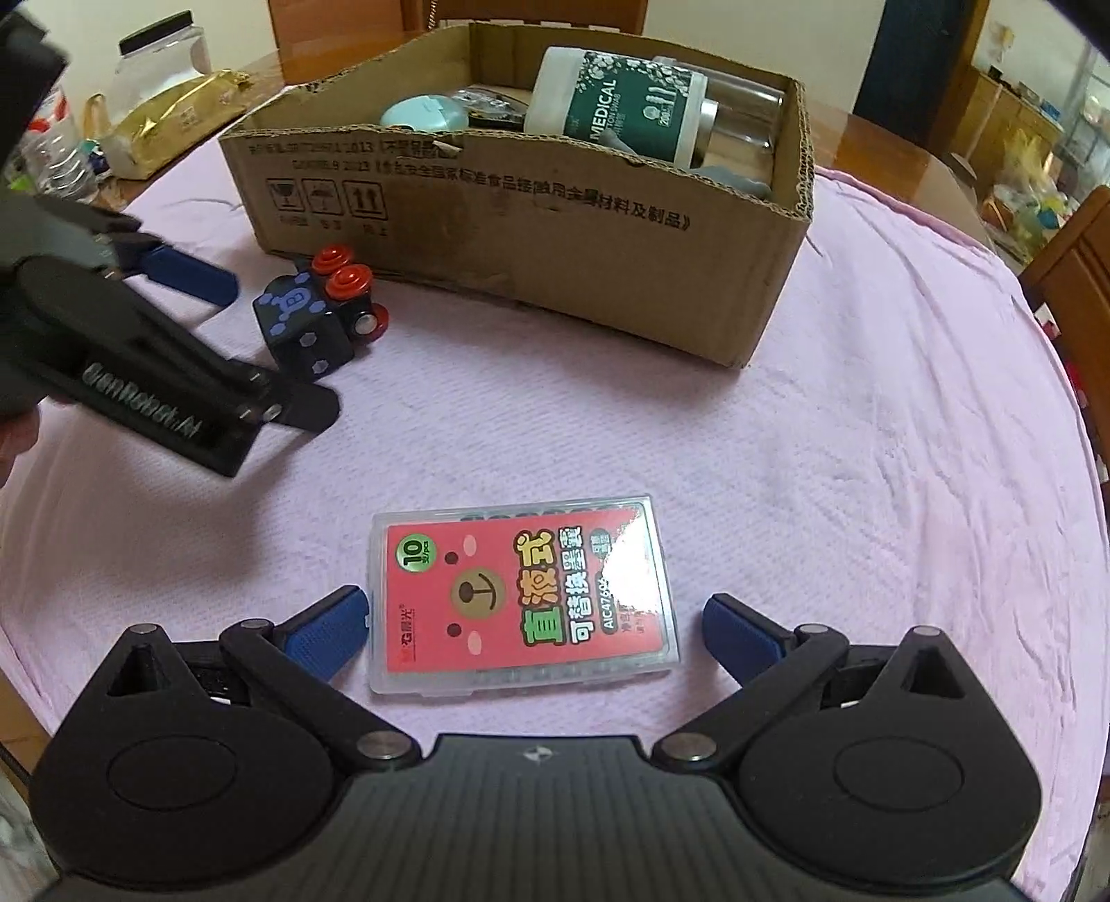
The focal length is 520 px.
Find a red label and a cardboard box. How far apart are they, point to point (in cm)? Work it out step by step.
Red label: at (545, 587), depth ≈ 14.5 cm
Cardboard box: at (637, 245), depth ≈ 15.9 cm
Gap in the image plane ≈ 11.3 cm
Depth gap = 15.9 - 14.5 = 1.4 cm
Distance = √(gap in the image plane² + depth gap²) = √(11.3² + 1.4²) = 11.4 cm
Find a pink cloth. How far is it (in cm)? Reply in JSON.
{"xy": [895, 467], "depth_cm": 17.5}
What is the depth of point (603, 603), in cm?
14.4
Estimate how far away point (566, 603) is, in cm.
14.3
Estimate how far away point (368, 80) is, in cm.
23.3
